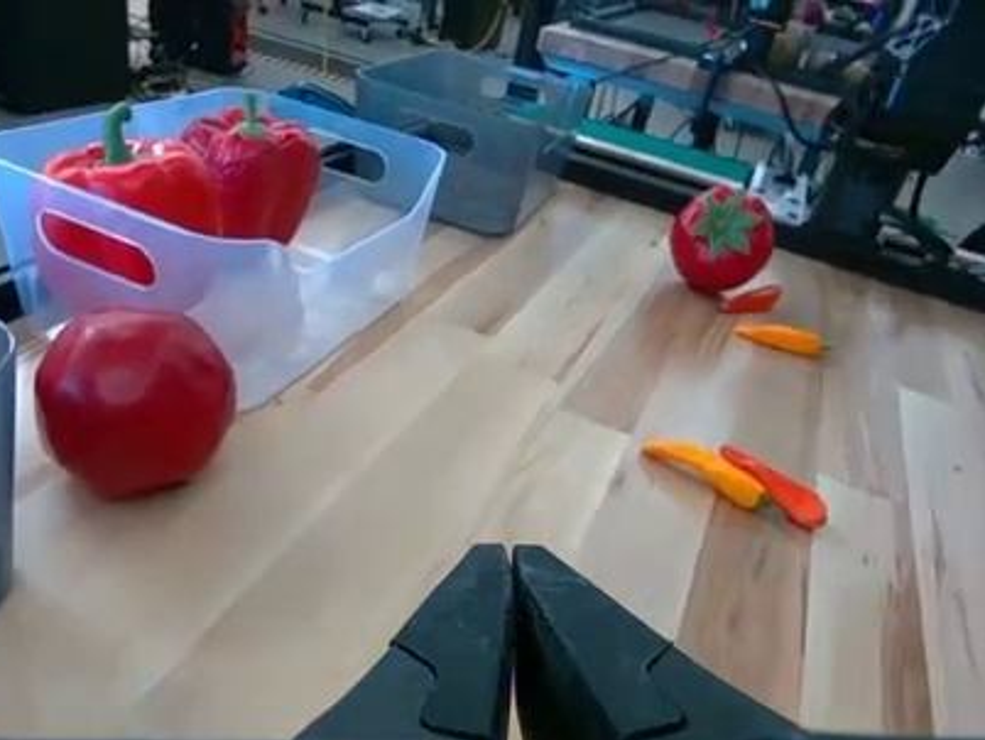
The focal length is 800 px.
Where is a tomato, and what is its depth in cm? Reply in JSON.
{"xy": [135, 383], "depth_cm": 25.3}
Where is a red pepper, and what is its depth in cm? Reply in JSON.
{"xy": [256, 148], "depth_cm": 39.2}
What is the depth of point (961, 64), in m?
0.547
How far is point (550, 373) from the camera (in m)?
0.413
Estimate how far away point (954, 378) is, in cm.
50.7
